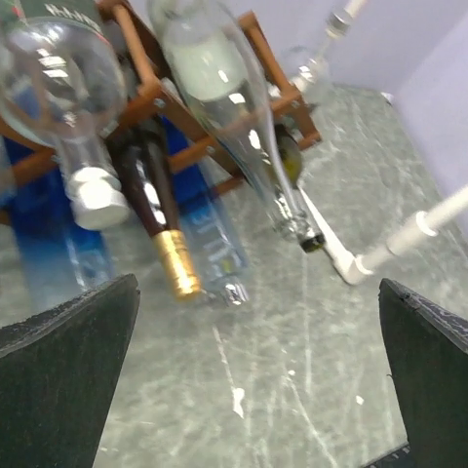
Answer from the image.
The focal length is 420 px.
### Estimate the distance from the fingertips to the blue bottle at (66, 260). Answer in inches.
11.7

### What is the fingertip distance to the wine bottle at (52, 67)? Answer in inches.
9.1

